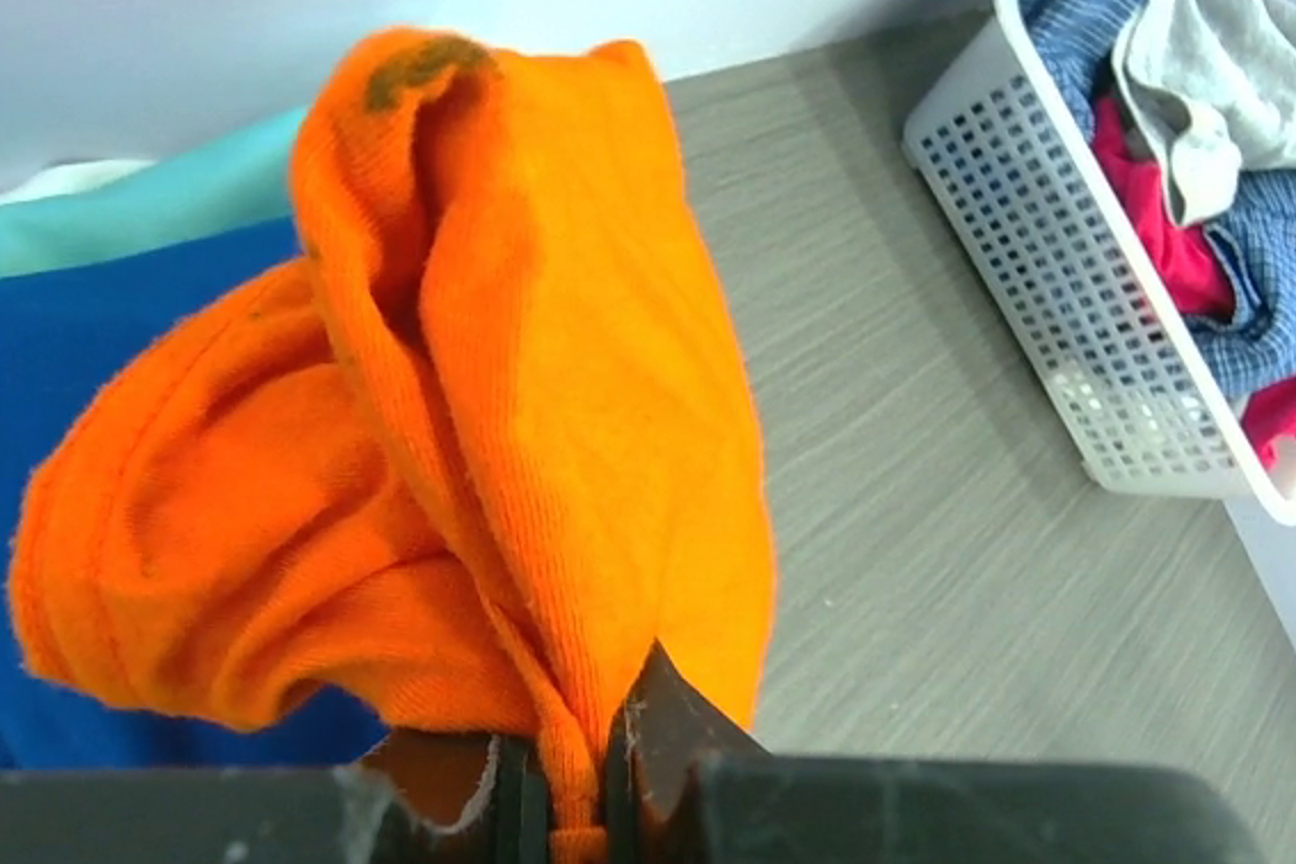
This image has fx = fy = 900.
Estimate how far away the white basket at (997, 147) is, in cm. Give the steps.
True span ≈ 28.6 cm
Opposite edges: (954, 67), (1228, 497)
Span in the image = sqrt((1228 - 954)^2 + (497 - 67)^2) = 510 px
Distance = focal length * true span / span in the image = 900 * 28.6 / 510 = 50.5 cm
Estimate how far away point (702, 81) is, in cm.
47.1
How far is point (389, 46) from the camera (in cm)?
9.5
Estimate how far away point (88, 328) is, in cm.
19.2
